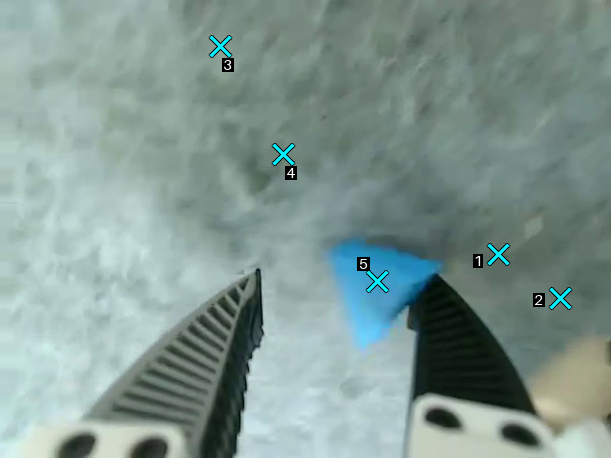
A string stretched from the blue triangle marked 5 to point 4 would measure 45 millimetres.
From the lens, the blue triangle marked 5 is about 120 millimetres away.
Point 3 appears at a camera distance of 113 millimetres.
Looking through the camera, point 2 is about 133 millimetres away.
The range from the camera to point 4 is 123 millimetres.
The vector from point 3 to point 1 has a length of 99 millimetres.
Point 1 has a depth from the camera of 129 millimetres.
